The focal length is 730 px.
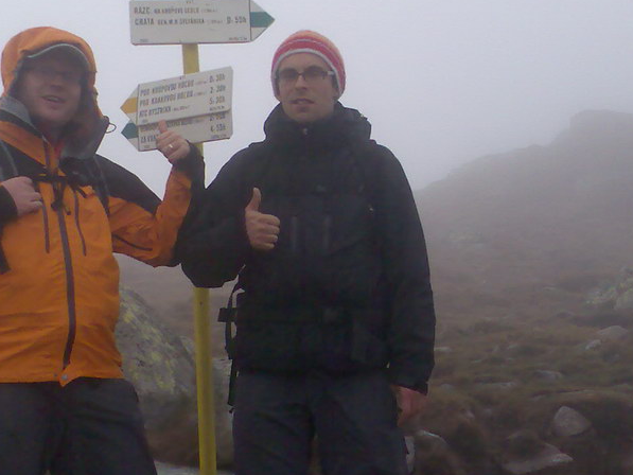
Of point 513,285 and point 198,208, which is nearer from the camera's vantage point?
point 198,208

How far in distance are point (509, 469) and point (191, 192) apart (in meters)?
4.81

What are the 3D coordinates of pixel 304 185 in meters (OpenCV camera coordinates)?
(-0.08, -0.34, 4.66)

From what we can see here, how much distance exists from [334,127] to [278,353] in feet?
4.91

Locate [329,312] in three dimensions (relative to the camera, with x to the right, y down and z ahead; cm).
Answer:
(7, 44, 436)

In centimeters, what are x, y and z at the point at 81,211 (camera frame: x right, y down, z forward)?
(-140, -15, 419)

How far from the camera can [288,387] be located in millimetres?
4358

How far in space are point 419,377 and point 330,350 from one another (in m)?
0.54

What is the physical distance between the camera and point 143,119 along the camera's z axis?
4907 millimetres

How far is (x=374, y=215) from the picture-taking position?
4.59 meters

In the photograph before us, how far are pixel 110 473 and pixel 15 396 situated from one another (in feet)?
2.25

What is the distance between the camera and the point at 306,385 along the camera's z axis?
4.37 m

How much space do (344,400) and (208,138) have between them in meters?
1.98

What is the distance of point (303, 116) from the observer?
4704 millimetres

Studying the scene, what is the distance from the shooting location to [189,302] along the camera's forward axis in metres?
21.7

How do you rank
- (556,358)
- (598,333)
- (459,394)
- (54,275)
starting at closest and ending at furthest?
(54,275), (459,394), (556,358), (598,333)

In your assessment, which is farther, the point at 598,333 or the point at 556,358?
the point at 598,333

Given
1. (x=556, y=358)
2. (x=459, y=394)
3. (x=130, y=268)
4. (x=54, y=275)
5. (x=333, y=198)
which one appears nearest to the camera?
(x=54, y=275)

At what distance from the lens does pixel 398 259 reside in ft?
14.8

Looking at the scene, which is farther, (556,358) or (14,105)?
(556,358)

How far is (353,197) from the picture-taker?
4.58m

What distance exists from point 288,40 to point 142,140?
1211mm

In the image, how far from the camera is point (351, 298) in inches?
173
